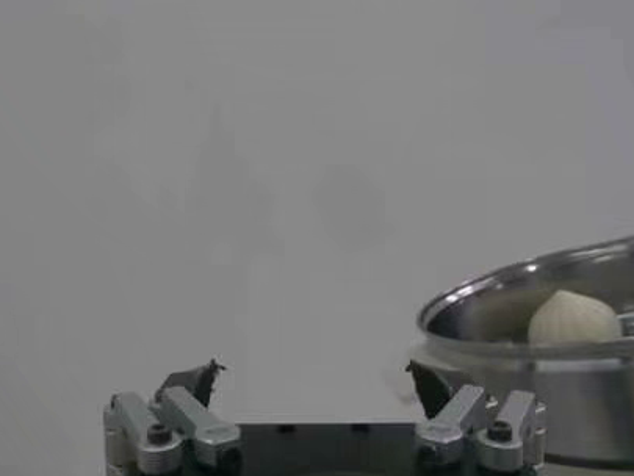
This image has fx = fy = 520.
<question>how far is the point at <44, 158> from the point at <550, 110> in real life
Reply in plain English.</question>
<answer>Looks like 662 millimetres.</answer>
<question>the depth at the point at <578, 284>? Reply in plain English.</question>
<answer>502 millimetres, roughly.</answer>
<question>Let me know the depth of the point at <512, 22>. Reply in plain English.</question>
<answer>The camera is 711 millimetres from the point at <512, 22>.</answer>
<question>Checking: how far is the point at <550, 110> from my camera right now? Reply in plain English.</question>
<answer>I'd estimate 722 millimetres.</answer>
<question>Estimate depth: the point at <241, 353>. Reply in plain English.</question>
<answer>Somewhere near 666 millimetres.</answer>
<question>Distance, the point at <193, 185> to the point at <241, 353>? Reply in plain English.</question>
<answer>That's roughly 225 millimetres.</answer>
